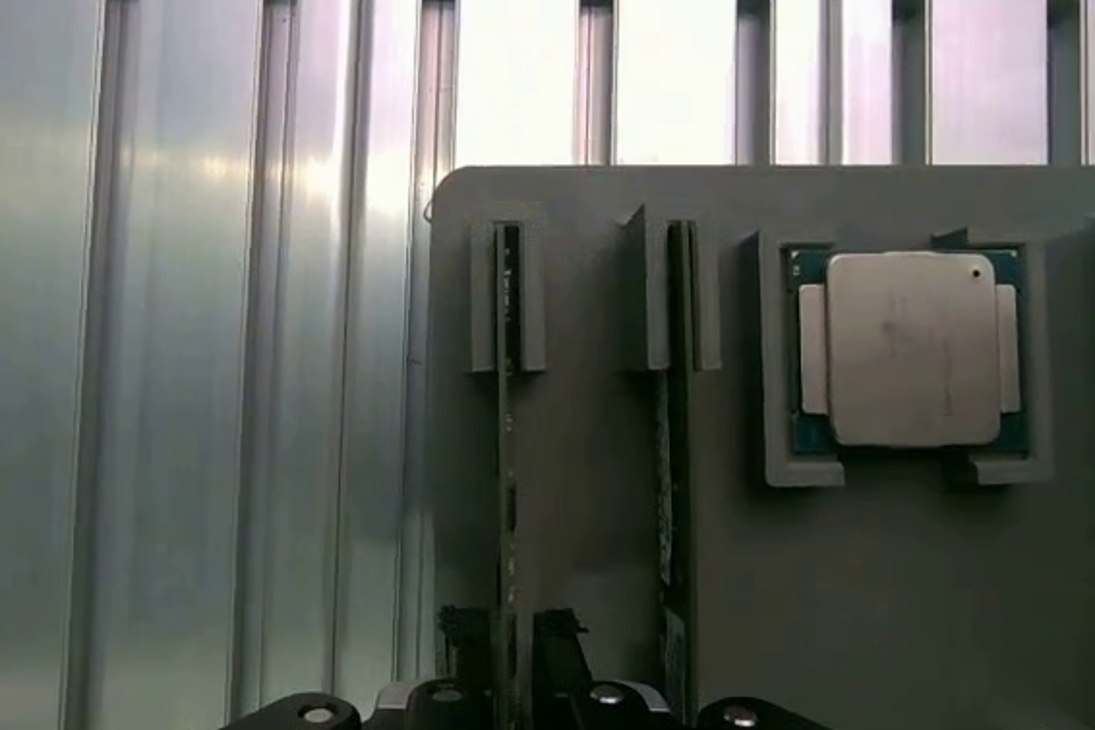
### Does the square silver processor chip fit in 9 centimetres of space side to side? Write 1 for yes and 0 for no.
1

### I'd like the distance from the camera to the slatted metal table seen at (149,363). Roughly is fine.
18 centimetres

